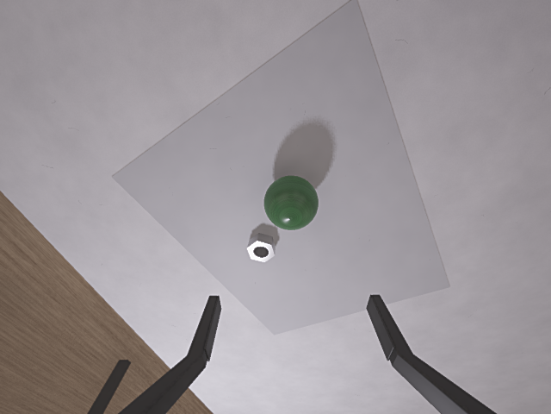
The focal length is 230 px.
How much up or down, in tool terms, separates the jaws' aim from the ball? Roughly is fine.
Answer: up by 1 mm
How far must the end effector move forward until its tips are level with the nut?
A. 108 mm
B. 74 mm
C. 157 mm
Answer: C
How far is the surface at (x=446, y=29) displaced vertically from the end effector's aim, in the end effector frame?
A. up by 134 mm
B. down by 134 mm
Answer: A
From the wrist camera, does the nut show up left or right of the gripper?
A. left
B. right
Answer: A
